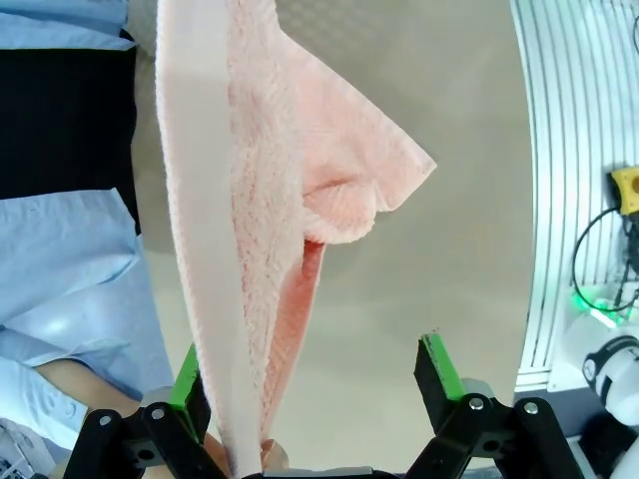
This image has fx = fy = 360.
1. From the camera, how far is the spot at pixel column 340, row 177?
Measured from the camera, the spot at pixel column 340, row 177 is 18.0 in away.
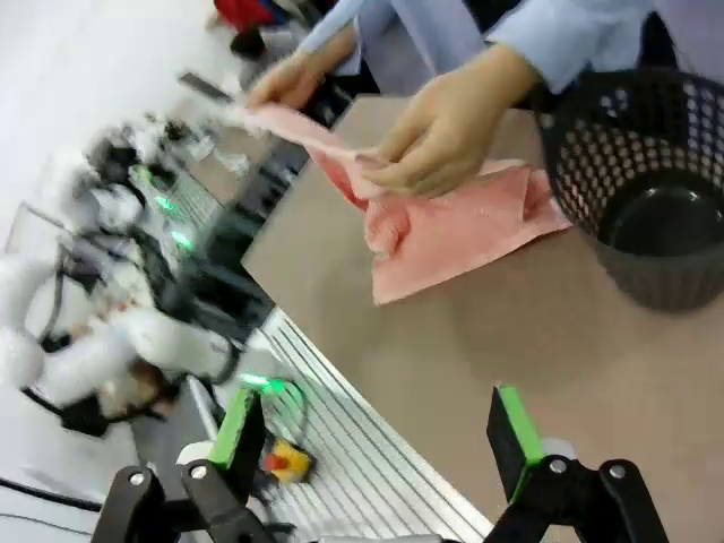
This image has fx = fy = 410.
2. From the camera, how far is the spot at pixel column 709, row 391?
Measured from the camera, the spot at pixel column 709, row 391 is 13.2 in away.
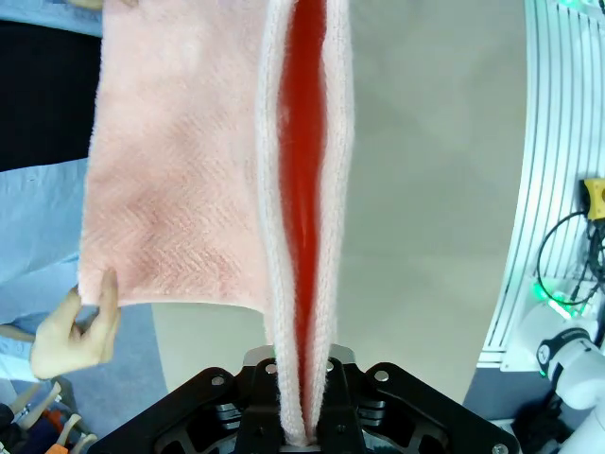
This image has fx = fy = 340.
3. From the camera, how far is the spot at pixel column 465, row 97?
Measured from the camera, the spot at pixel column 465, row 97 is 16.4 in away.
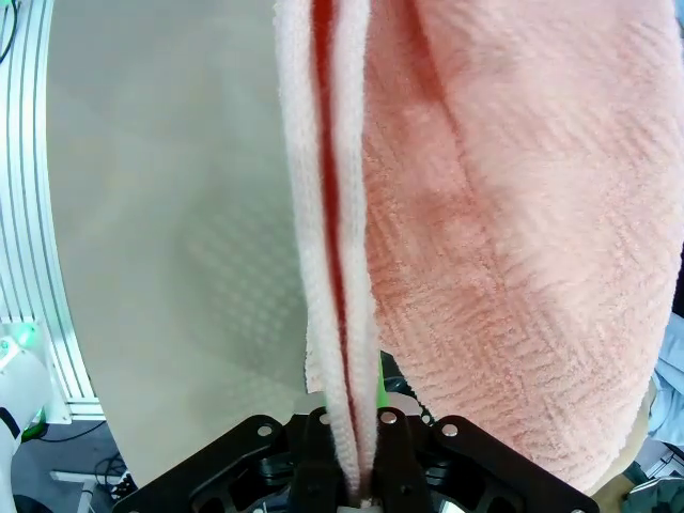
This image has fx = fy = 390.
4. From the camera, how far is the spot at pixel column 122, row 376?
Measured from the camera, the spot at pixel column 122, row 376 is 19.2 in away.
